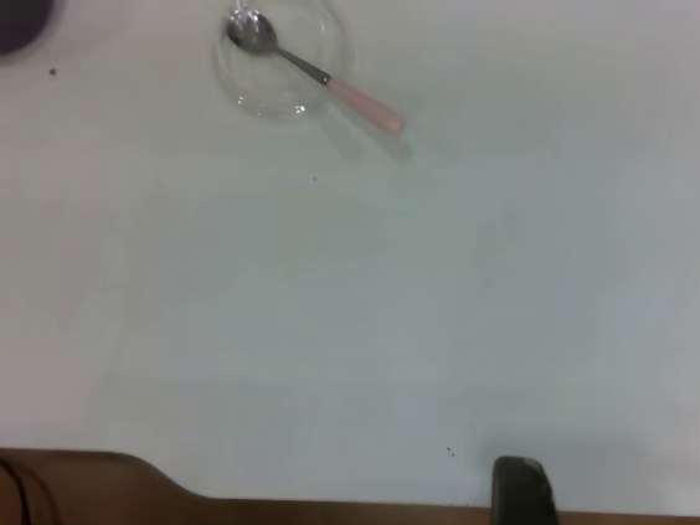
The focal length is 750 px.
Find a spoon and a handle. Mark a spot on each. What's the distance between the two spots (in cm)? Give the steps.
Spoon: pixel (250, 30), depth ≈ 48.1 cm
Handle: pixel (360, 102), depth ≈ 47.4 cm
Difference across the image ≈ 8.4 cm
Depth difference = 48.1 − 47.4 = 0.7 cm
Total distance = √(difference across the image² + depth difference²) = √(8.4² + 0.7²) = 8.4 cm
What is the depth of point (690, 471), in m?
0.434
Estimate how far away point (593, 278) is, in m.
0.452
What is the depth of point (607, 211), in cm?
45.7
